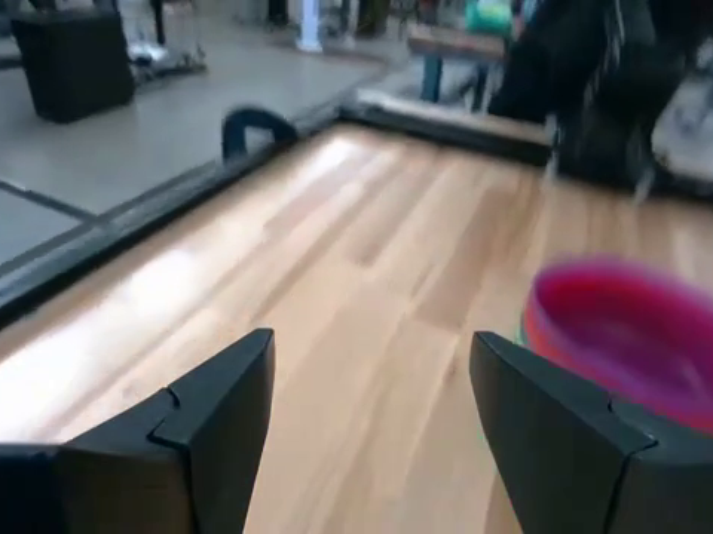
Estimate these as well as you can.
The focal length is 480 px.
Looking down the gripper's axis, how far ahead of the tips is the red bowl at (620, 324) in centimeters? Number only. 17.6
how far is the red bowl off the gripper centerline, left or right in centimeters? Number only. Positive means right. 16.7
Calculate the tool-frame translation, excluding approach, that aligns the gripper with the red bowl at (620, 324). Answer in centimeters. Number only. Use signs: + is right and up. (16.7, -7.9)
